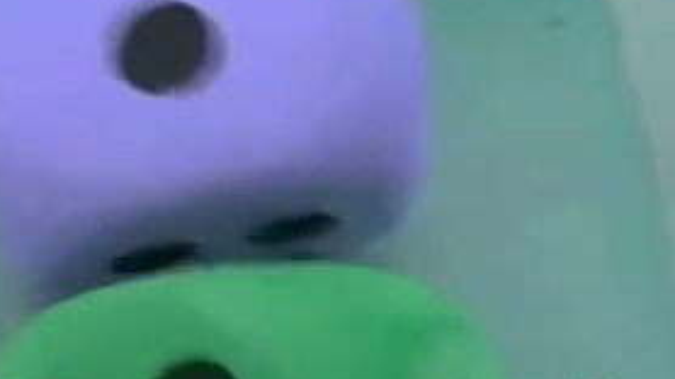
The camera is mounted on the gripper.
Q1. Which one's further back, the point at (27,42) or the point at (554,329)?
A1. the point at (554,329)

Q2. Between the point at (416,353) and the point at (639,149), what's closest to the camera?
A2. the point at (416,353)

Q3. what depth is the point at (183,370) at
Roughly is fine.
A3. 97 millimeters

Q4. What's the z-distance of the point at (108,307) from the camera? Roughly is fine.
A4. 104 millimeters

Q5. I'd like the distance from the camera to the point at (477,49). Roughly is fine.
A5. 222 millimeters

Q6. If you measured straight from the point at (27,42) to the point at (554,329) with a ruler, what would you get? Roughly is fine.
A6. 139 millimeters

